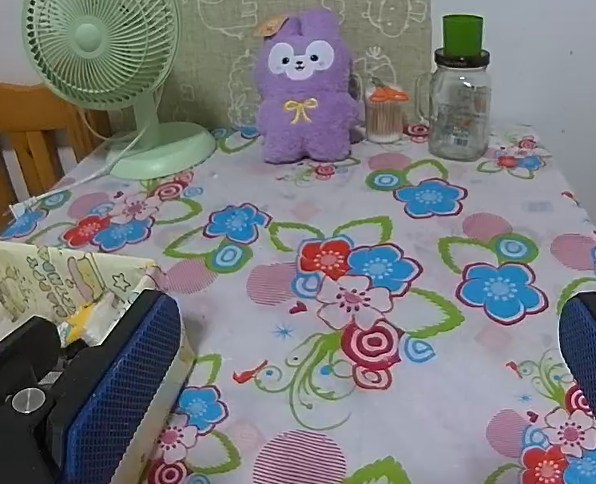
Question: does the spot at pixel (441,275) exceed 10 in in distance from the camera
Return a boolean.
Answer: true

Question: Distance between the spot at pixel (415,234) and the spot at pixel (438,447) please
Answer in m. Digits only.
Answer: 0.25

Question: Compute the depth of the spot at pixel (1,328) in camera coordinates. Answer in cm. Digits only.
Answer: 35

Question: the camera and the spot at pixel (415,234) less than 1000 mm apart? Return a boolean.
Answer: true

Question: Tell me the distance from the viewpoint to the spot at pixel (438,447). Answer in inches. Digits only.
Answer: 11

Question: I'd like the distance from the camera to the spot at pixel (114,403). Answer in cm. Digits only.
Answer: 9

